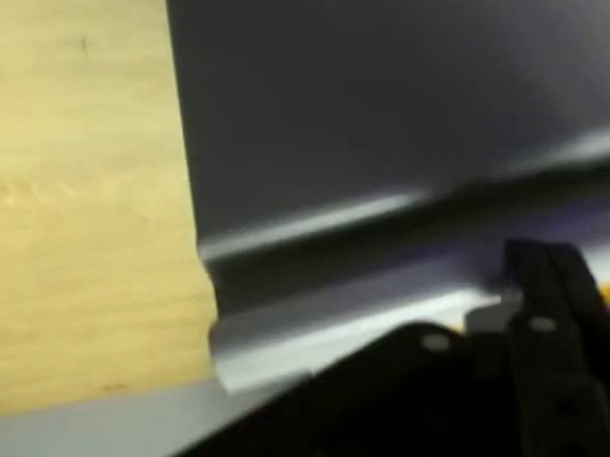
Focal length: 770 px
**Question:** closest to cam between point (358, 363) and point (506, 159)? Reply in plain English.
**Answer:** I'd say point (358, 363).

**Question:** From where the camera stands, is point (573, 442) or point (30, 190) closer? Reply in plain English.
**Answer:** point (573, 442)

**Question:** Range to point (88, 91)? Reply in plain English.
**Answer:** About 527 mm from the camera.

